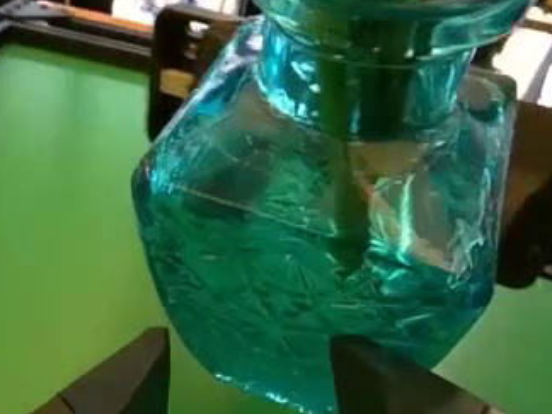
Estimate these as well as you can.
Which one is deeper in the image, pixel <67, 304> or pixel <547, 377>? pixel <547, 377>
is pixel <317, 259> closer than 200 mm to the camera yes
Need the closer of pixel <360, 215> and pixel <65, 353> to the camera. pixel <360, 215>
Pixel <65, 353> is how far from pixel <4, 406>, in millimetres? about 35 mm
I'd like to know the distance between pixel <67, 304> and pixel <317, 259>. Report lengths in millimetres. about 179 mm
